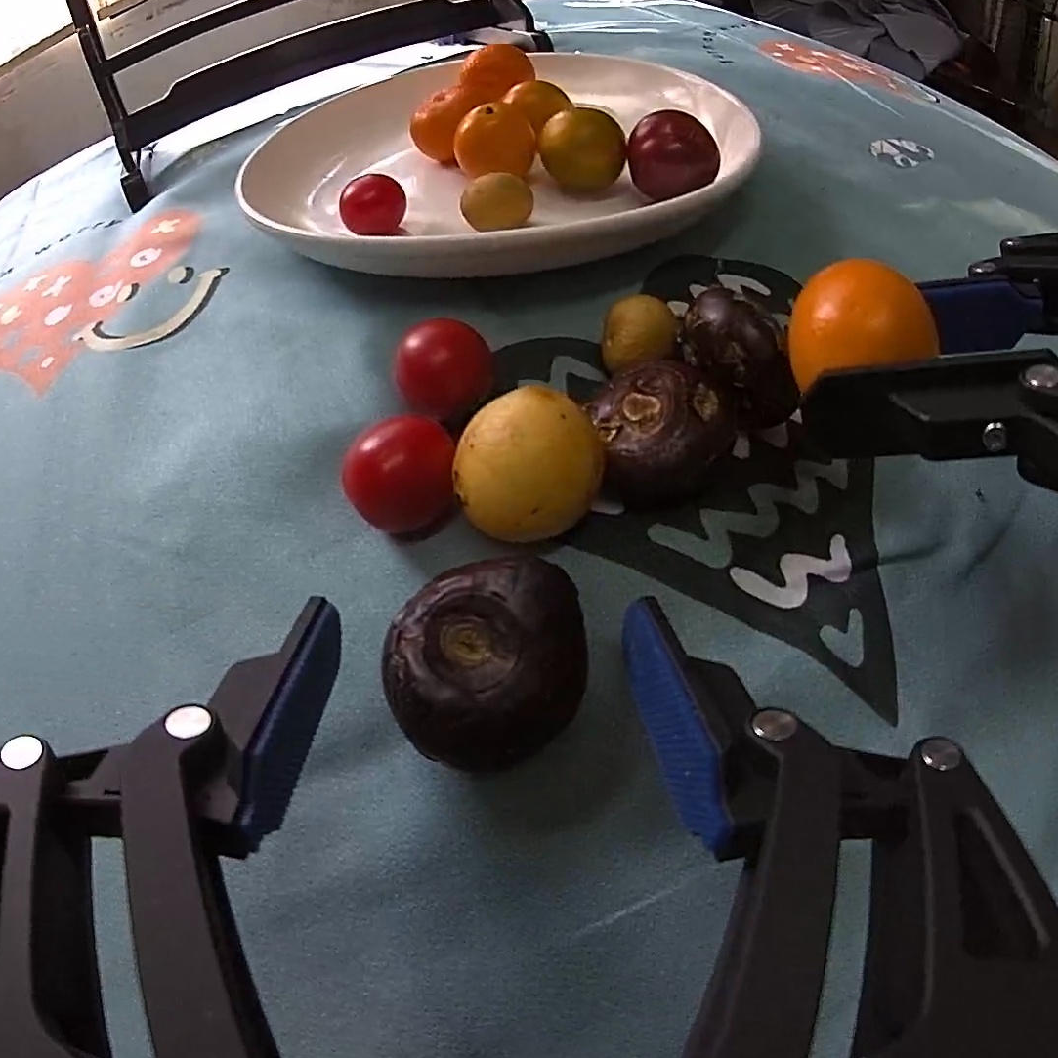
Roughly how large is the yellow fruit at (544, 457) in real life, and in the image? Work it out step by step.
Physical span ≈ 3.6 cm
Endpoints: (458, 499), (596, 433)
Span in the image = √((596 - 458)² + (499 - 433)²) = 153 px
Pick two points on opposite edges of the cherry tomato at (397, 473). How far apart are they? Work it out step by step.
Physical span ≈ 3.0 cm
Endpoints: (395, 533), (399, 416)
Span in the image = √((399 - 395)² + (533 - 416)²) = 117 px
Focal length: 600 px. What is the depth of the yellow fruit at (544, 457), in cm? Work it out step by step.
Depth = focal length · physical span / span in the image = 600 · 3.6 / 153 = 14.1 cm
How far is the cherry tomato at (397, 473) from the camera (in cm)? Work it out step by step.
Depth = focal length · physical span / span in the image = 600 · 3.0 / 117 = 15.4 cm
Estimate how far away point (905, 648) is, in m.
0.117
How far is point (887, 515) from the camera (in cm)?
14.2
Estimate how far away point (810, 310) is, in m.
0.109
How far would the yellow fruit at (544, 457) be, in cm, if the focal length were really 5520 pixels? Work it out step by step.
Depth = focal length · physical span / span in the image = 5520 · 3.6 / 153 = 129.9 cm
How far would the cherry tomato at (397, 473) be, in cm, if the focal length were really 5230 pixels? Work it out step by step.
Depth = focal length · physical span / span in the image = 5230 · 3.0 / 117 = 134.1 cm
